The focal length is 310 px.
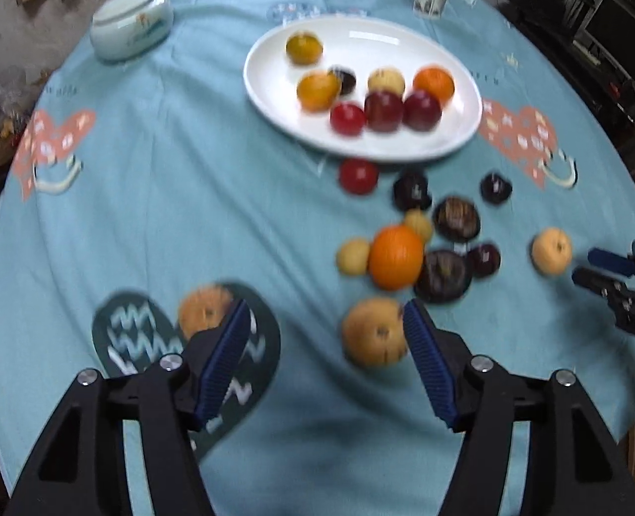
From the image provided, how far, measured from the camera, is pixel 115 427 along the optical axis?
6.2cm

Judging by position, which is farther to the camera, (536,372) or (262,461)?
(536,372)

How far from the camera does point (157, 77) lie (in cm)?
28.9

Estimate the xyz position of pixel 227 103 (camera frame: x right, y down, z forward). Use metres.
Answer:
(-0.093, -0.155, 0.273)

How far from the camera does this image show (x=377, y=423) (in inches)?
7.24

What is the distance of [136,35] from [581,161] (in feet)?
2.102

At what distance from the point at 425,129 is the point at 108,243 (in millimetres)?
306

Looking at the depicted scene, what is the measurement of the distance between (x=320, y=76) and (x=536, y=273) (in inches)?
10.72

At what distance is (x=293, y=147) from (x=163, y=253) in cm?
14.4

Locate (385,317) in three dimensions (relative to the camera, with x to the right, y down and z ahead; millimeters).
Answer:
(42, 37, 183)

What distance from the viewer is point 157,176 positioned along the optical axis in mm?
240

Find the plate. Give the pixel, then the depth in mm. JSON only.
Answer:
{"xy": [460, 135], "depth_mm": 248}

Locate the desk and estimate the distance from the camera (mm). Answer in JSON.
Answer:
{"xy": [152, 187], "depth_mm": 236}

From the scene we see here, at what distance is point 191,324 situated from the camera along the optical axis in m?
0.174

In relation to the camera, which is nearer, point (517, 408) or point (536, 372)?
point (517, 408)

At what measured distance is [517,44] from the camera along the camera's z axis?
0.366m

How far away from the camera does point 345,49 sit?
0.312 m

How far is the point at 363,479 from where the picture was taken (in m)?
0.168

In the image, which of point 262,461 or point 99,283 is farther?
point 99,283
